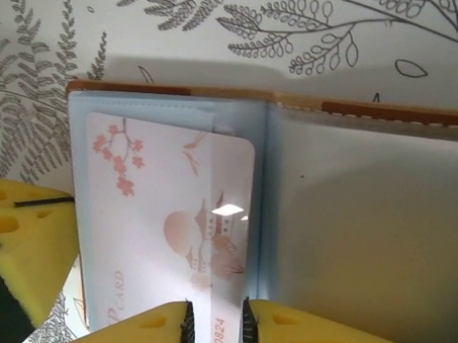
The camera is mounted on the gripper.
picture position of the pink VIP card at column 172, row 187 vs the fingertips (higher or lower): higher
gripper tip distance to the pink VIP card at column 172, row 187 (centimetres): 3.4
